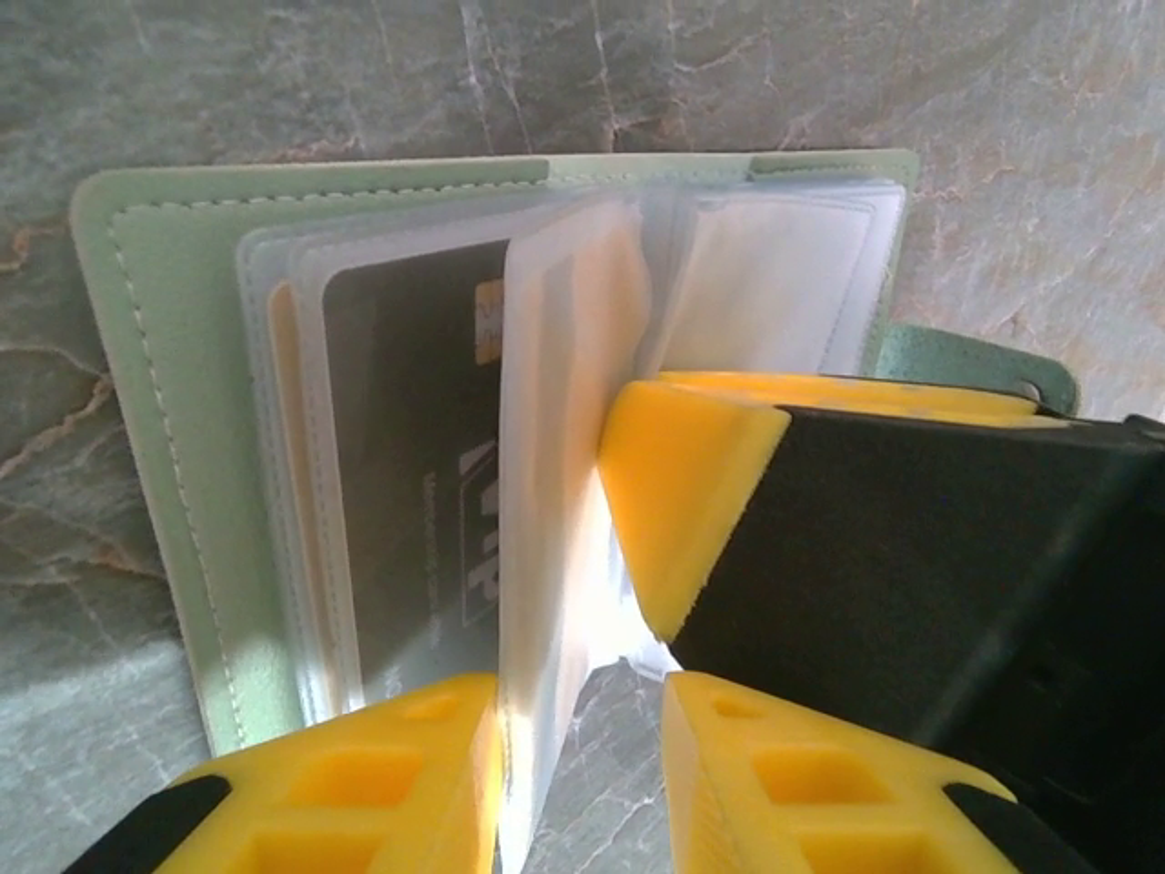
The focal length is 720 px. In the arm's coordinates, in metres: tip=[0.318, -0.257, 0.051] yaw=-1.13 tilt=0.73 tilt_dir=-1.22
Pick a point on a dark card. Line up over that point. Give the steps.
Dark card: pixel (428, 494)
Where the gripper would land: (523, 650)
Offset right in the picture ≈ -0.002 m
Offset up in the picture ≈ 0.019 m
Picture right, in the arm's axes = (cos(yaw), sin(yaw)) = (cos(-1.13), sin(-1.13)) = (0.427, -0.904)
Picture up, in the arm's axes = (-sin(yaw), cos(yaw)) = (0.904, 0.427)
Move = offset right · picture right + offset up · picture up = -0.002 · (0.427, -0.904) + 0.019 · (0.904, 0.427) = (0.016, 0.010) m
Target = tip + move = (0.318, -0.257) + (0.016, 0.010) = (0.334, -0.247) m
Distance to move = √(0.016² + 0.010²) = 0.019 m
Lined up before moving (within 0.02 m)? 0.019 < 0.02, so yes
